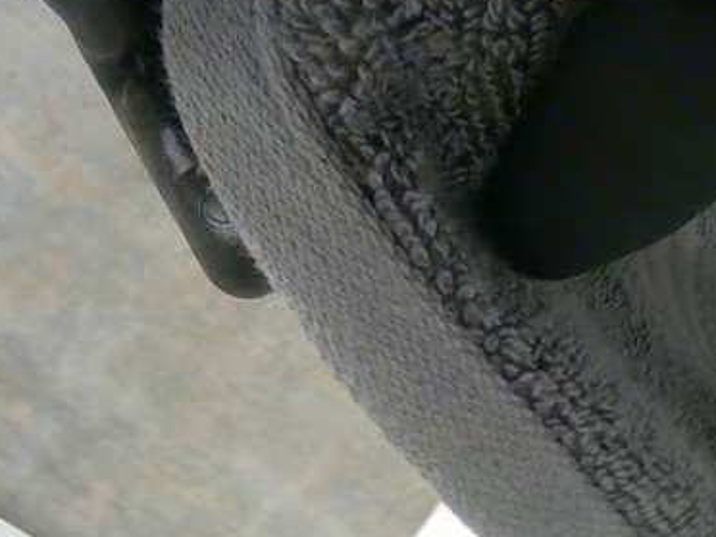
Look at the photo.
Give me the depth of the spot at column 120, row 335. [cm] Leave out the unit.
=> 68.3
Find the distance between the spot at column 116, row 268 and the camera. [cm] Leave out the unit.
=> 68.0
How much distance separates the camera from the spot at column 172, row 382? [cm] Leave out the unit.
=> 68.9
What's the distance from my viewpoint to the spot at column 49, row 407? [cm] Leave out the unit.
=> 68.1
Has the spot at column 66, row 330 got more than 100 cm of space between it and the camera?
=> no
